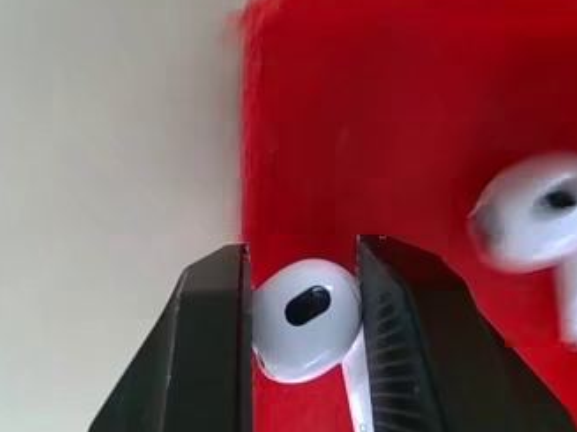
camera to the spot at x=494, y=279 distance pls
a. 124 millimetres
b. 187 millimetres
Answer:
a.
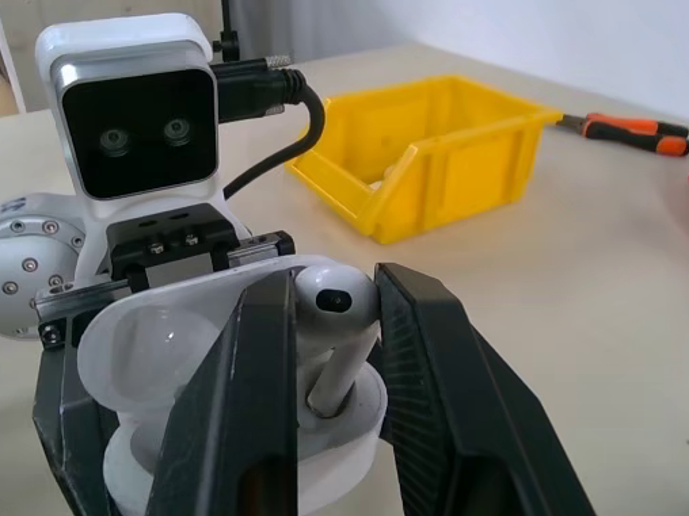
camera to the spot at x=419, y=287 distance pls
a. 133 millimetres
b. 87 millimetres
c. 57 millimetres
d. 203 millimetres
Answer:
b.
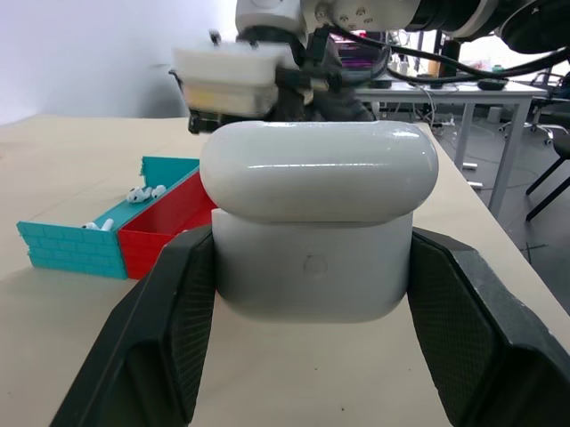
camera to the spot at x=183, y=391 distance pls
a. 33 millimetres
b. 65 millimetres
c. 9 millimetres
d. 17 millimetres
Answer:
b.
